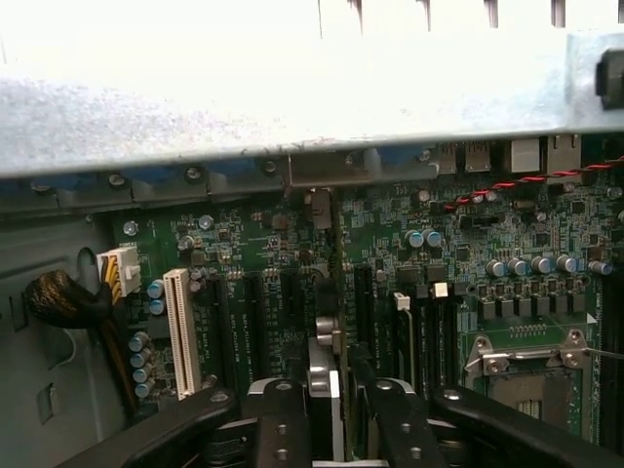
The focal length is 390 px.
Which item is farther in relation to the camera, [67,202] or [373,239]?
[373,239]

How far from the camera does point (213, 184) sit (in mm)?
102

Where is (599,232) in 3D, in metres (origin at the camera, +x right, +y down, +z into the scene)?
(0.165, -0.004, 0.218)

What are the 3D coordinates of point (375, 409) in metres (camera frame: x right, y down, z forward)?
(0.015, 0.040, 0.090)

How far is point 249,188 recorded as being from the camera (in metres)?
0.103

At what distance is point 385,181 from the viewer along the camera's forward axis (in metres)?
0.106

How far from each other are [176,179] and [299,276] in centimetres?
12.5

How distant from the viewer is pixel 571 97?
2.43 inches

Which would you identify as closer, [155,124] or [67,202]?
[155,124]

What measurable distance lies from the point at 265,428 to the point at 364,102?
0.069 meters

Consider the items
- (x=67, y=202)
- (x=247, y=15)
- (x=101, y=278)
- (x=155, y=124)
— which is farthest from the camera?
(x=247, y=15)

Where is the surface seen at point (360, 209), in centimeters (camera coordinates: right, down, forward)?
(2.7, -1.6, 21.3)

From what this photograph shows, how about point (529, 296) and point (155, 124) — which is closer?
point (155, 124)

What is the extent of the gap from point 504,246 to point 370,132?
186 millimetres

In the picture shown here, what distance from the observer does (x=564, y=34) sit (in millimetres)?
60

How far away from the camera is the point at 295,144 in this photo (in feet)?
0.203

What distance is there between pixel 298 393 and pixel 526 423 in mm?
54

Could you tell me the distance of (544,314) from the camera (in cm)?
21.8

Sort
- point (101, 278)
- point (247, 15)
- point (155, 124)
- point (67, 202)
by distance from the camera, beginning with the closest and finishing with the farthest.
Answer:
1. point (155, 124)
2. point (67, 202)
3. point (101, 278)
4. point (247, 15)

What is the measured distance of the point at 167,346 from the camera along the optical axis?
21.9 centimetres

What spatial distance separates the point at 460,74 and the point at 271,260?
166 millimetres

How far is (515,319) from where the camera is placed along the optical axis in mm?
222

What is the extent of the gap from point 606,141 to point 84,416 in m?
0.307
